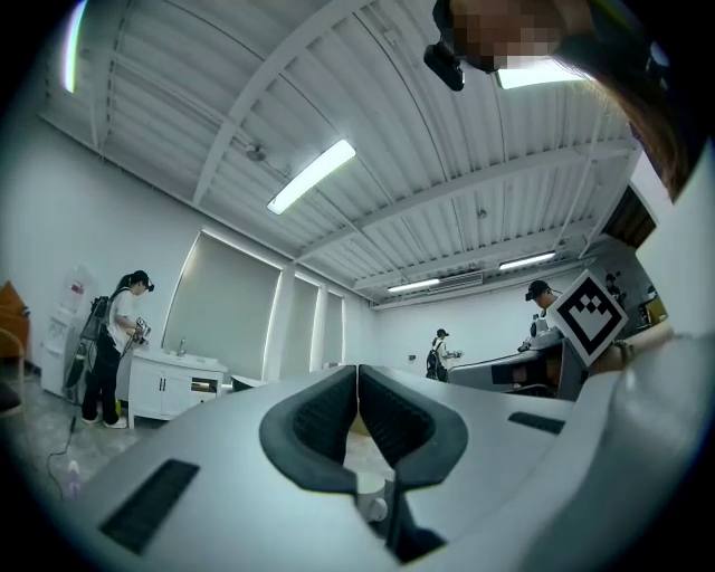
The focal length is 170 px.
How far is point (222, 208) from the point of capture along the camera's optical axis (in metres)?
2.240

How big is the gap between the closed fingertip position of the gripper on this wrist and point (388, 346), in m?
5.579

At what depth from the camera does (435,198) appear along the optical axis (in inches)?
77.14

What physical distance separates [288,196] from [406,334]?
15.830 ft

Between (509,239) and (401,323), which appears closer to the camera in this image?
(509,239)

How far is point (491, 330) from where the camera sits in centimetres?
387.8

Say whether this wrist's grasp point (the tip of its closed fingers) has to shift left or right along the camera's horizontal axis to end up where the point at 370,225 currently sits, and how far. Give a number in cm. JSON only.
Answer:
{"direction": "right", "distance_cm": 17.6}

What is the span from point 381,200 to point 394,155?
71.2cm

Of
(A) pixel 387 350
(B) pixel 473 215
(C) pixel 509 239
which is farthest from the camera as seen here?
(A) pixel 387 350

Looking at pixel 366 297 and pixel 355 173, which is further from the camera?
pixel 366 297

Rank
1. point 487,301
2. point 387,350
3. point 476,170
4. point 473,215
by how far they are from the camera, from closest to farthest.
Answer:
1. point 476,170
2. point 473,215
3. point 487,301
4. point 387,350

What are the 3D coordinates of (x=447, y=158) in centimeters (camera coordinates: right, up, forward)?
(107.5, 152.5, 161.6)

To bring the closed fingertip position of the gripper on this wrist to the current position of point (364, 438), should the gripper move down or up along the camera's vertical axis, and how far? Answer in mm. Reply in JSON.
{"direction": "down", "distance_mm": 2401}

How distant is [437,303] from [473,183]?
3.836 m

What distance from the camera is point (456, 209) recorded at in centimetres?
233.4

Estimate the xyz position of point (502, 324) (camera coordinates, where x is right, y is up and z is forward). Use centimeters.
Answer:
(396.4, -112.0, 375.7)

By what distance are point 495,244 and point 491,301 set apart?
1.940 meters

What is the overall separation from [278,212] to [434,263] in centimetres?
334.8

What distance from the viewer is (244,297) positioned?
2.743 metres

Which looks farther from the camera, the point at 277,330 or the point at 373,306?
the point at 373,306

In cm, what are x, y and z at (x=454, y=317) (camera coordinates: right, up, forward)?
(280.9, -99.5, 451.2)

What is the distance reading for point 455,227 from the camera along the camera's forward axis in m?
2.730

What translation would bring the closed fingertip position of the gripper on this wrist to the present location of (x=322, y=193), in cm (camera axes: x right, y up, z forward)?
(-47.1, 121.6, 188.1)

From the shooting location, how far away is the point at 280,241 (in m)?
3.173

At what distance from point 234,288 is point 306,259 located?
1.631 meters

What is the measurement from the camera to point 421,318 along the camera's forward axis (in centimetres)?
498.5

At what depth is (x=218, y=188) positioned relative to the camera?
1.927 m
